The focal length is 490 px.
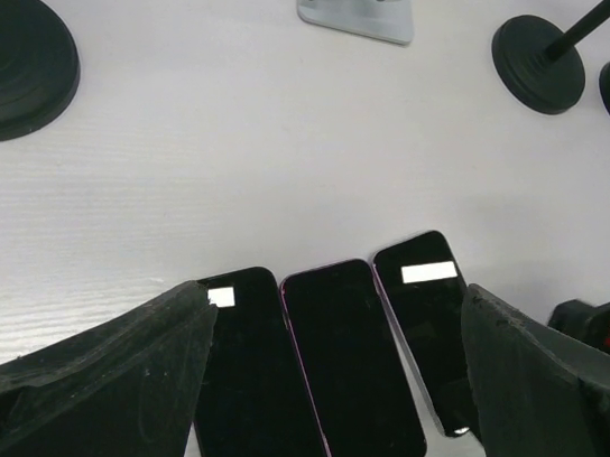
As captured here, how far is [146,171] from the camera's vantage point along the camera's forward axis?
1.101 ft

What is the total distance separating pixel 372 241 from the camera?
1.216ft

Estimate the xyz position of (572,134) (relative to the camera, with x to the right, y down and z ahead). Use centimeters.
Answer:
(27.7, -9.7, 48.0)

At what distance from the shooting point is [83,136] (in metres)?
0.33

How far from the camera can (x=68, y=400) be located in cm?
7.8

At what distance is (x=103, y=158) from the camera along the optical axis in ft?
1.08

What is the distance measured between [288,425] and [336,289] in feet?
0.31

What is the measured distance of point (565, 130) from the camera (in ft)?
1.57

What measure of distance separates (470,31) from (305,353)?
0.36 metres

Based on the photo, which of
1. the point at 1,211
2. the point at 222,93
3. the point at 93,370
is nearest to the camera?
the point at 93,370

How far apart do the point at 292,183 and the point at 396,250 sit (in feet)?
0.31

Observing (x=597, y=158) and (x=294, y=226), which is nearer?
(x=294, y=226)

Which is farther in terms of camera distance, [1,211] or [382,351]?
[382,351]

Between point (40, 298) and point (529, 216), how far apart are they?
385 millimetres

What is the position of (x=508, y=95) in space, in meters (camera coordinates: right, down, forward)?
(0.203, -0.132, 0.468)

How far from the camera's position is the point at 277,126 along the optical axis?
1.236ft

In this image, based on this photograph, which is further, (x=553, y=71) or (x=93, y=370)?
(x=553, y=71)

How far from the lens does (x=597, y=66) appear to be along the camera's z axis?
0.53m

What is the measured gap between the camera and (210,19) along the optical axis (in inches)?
15.30

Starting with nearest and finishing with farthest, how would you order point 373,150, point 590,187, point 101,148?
point 101,148, point 373,150, point 590,187

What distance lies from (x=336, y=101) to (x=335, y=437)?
25.6 centimetres

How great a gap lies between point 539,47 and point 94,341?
1.699 feet

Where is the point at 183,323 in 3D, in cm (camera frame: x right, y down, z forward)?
(-3.0, 2.4, 12.6)
